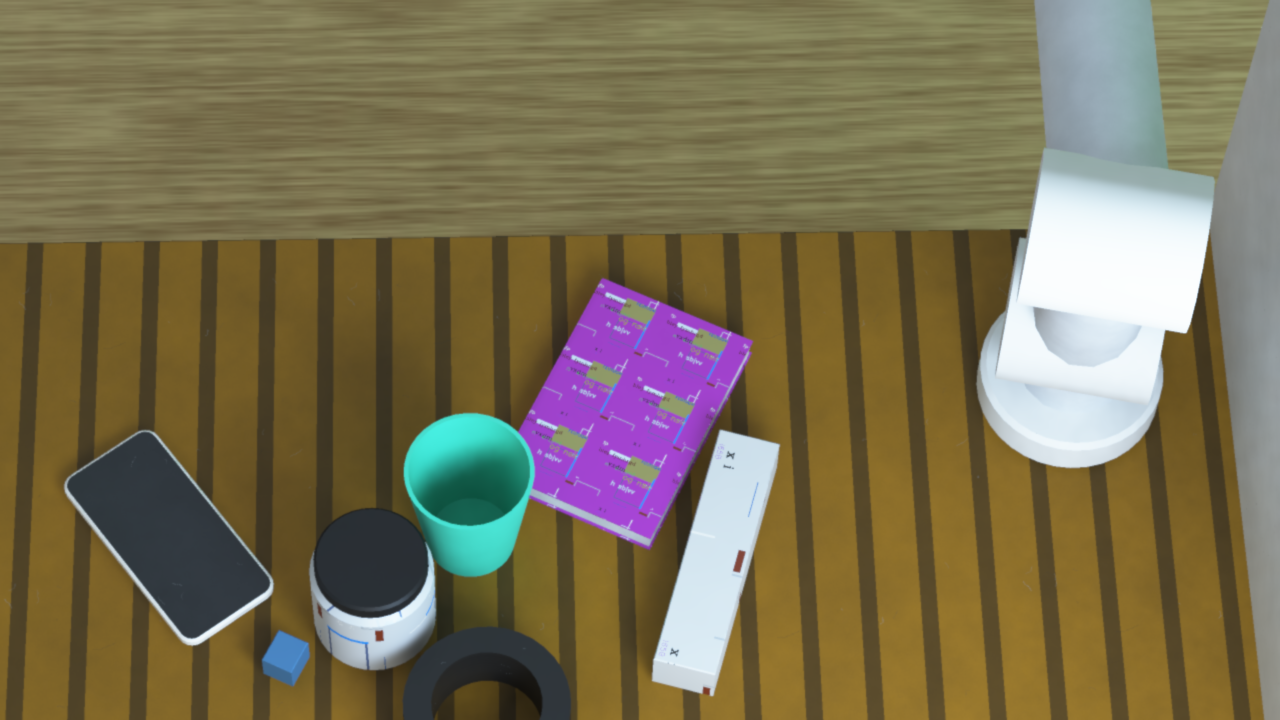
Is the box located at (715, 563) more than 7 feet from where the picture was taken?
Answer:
Yes.
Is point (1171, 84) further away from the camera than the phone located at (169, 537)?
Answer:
Yes.
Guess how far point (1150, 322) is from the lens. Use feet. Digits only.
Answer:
8.5
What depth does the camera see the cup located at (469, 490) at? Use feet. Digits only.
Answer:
9.6
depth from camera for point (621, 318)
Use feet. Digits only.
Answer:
9.8
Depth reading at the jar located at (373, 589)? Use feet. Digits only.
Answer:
9.1
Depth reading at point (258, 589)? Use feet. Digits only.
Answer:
9.4
